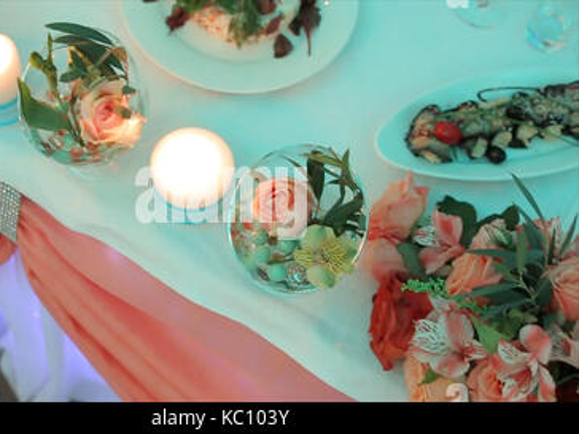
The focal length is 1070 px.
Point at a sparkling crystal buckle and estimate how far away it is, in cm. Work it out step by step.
Pixel: (5, 210)
Endpoints: (2, 182), (11, 240)
Size in pixels = √((11 - 2)² + (240 - 182)²) = 59 px
Real size ≈ 5.7 cm
Depth = focal length · real size / size in pixels = 1070 · 5.7 / 59 = 103.4 cm
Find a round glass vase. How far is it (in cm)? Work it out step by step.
Pixel: (298, 220)
Endpoints: (277, 293), (320, 147)
Size in pixels = √((320 - 277)² + (293 - 147)²) = 152 px
Real size ≈ 12.4 cm
Depth = focal length · real size / size in pixels = 1070 · 12.4 / 152 = 87.3 cm
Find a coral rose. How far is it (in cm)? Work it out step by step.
Pixel: (395, 320)
Endpoints: (384, 368), (401, 283)
Size in pixels = √((401 - 384)² + (368 - 283)²) = 87 px
Real size ≈ 7.0 cm
Depth = focal length · real size / size in pixels = 1070 · 7.0 / 87 = 86.1 cm
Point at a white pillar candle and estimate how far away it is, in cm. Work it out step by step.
Pixel: (191, 167)
Endpoints: (151, 164), (233, 172)
Size in pixels = √((233 - 151)² + (172 - 164)²) = 82 px
Real size ≈ 7.0 cm
Depth = focal length · real size / size in pixels = 1070 · 7.0 / 82 = 91.3 cm
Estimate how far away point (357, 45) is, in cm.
102.9
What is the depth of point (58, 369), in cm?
129.2
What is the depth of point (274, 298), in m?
0.913
